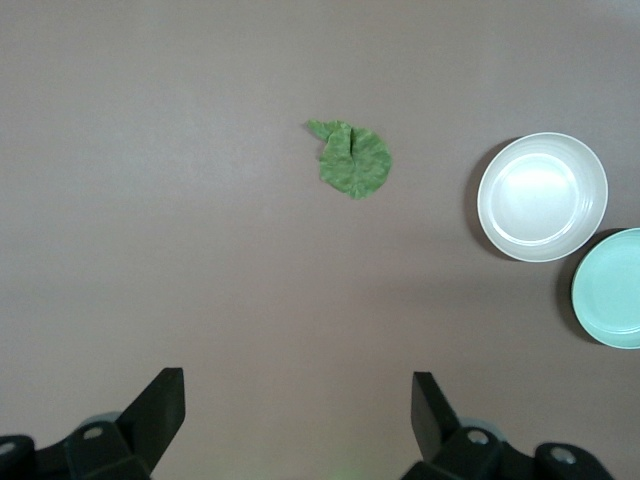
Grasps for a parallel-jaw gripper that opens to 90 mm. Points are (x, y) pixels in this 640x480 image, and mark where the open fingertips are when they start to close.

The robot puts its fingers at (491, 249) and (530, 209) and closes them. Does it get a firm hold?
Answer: Yes

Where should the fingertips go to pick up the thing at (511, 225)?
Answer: [[505, 258], [527, 205]]

